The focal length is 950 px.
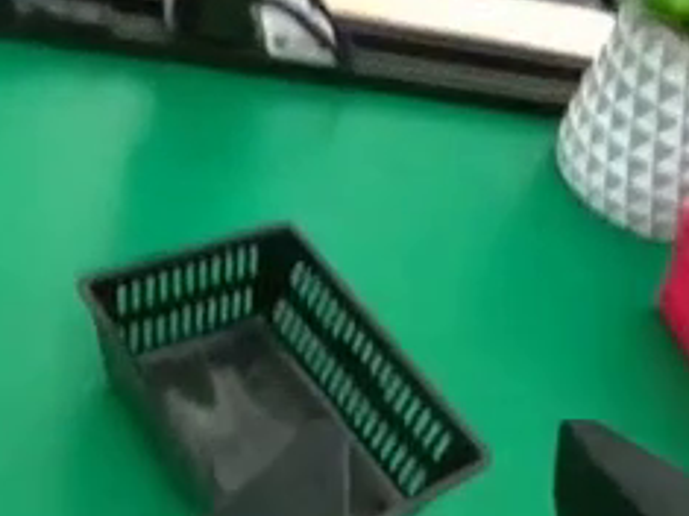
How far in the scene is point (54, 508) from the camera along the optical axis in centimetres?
36.7

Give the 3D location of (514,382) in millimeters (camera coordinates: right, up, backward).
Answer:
(87, -64, -482)

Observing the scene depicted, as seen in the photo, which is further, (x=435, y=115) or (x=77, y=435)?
(x=435, y=115)

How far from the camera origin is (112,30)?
58.9 centimetres

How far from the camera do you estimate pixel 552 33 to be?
766mm

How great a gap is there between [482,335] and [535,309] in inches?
1.74

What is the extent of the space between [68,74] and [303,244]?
222 millimetres

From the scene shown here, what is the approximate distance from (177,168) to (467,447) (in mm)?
244

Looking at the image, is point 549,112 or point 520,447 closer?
point 520,447

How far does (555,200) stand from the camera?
60.9 centimetres

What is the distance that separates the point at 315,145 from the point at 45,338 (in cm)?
22.2

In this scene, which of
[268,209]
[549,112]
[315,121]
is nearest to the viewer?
[268,209]

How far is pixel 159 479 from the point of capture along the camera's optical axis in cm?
38.8

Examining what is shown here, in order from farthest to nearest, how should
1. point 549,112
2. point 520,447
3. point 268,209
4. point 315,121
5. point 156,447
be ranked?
point 549,112, point 315,121, point 268,209, point 520,447, point 156,447

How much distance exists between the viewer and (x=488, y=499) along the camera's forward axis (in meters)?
0.425

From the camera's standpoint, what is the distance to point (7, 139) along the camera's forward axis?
1.686 ft

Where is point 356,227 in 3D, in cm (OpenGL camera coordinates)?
(0.7, 1.7, -53.8)

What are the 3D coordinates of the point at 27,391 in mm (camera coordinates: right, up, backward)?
(-134, -57, -403)

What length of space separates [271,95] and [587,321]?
242 millimetres

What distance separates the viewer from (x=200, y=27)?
1.989ft

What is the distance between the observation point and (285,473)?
0.088 meters

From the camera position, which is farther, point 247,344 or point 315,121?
point 315,121

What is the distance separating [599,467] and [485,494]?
1.150ft
